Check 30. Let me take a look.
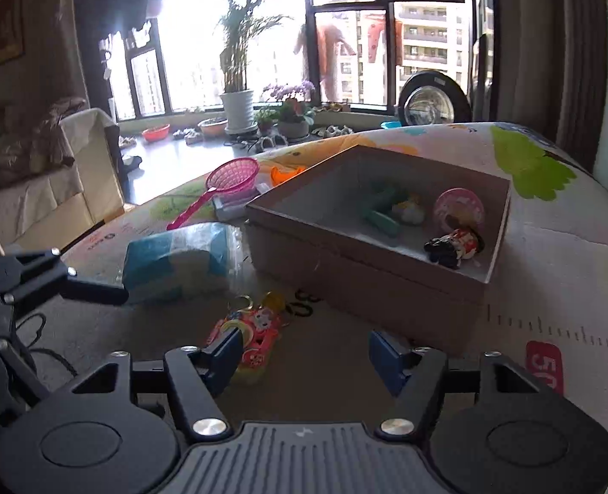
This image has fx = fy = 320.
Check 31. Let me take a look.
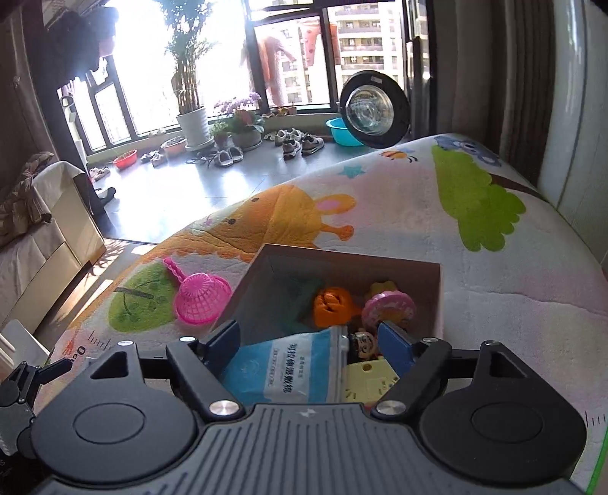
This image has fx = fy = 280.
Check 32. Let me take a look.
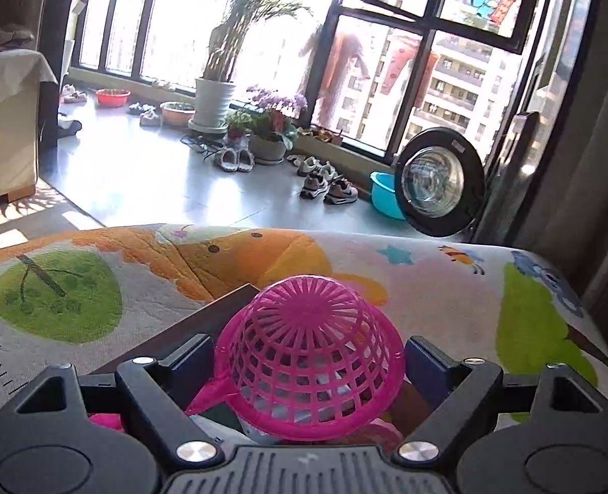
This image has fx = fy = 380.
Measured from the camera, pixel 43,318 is 28.5 centimetres away.
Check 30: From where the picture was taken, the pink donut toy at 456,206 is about 29.3 centimetres away.
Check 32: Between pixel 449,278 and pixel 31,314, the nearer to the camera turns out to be pixel 31,314.
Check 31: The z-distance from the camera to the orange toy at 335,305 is 27.4 centimetres.
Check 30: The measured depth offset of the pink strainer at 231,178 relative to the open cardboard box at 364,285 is 21.1 centimetres.
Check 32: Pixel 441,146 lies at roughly 155.8 centimetres from the camera.
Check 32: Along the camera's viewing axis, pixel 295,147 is 259.9 centimetres out.
